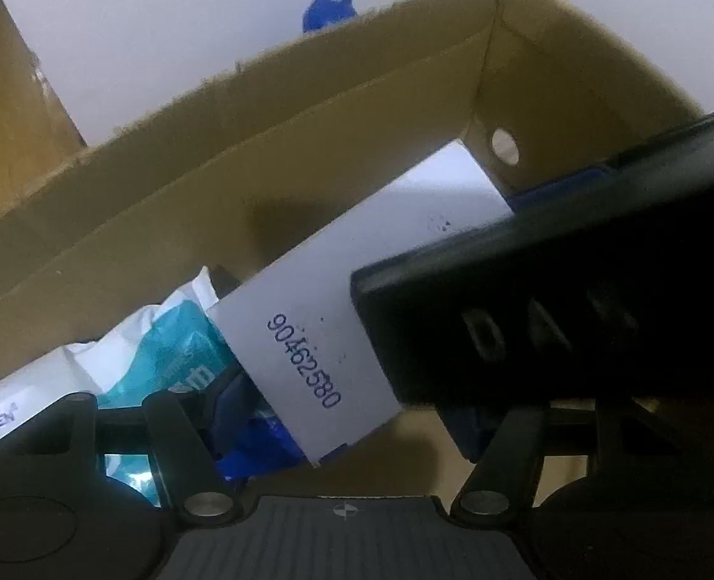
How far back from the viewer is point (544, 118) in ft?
0.59

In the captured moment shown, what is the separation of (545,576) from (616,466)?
0.03 meters

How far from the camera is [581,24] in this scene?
0.440 ft

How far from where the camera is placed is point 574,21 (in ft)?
0.44

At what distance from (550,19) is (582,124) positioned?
4.5 centimetres

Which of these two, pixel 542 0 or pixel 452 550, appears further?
pixel 542 0

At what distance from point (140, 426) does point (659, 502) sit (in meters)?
0.10

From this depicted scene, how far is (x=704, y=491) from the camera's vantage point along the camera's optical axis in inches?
2.15

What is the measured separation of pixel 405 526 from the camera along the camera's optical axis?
6.1 cm

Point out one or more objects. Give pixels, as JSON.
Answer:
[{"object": "white-and-teal wipes pack", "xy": [146, 367]}]

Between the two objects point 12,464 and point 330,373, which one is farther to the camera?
point 330,373

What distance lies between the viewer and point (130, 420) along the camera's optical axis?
9.0 centimetres

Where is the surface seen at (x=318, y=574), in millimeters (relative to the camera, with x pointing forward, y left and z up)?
(52, 5, -36)

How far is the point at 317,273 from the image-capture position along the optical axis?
133 millimetres

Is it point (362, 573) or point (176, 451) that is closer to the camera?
point (362, 573)

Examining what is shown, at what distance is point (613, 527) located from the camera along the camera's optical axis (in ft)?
0.17

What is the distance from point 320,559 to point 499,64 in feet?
0.63

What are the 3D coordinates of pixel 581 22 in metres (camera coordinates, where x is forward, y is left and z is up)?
(0.133, -0.080, 0.093)
